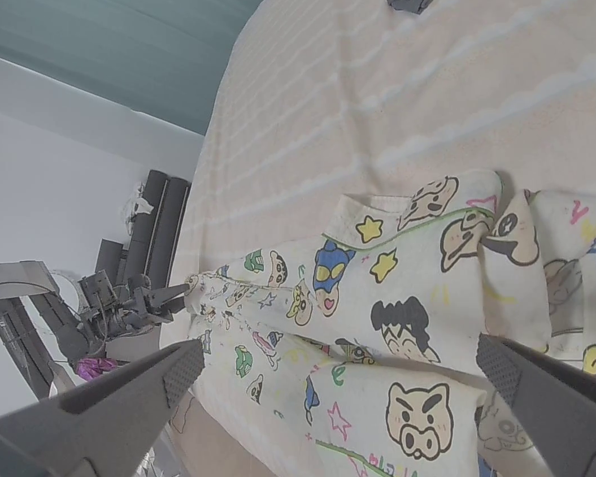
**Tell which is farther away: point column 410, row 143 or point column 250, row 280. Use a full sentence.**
As for point column 410, row 143 and point column 250, row 280, the farther away is point column 250, row 280.

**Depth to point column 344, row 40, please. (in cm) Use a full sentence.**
Point column 344, row 40 has a depth from the camera of 35.6cm.

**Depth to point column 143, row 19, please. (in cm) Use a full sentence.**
The range from the camera to point column 143, row 19 is 137.2cm.

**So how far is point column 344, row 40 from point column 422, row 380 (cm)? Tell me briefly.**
Straight-line distance, point column 344, row 40 to point column 422, row 380: 41.6cm.

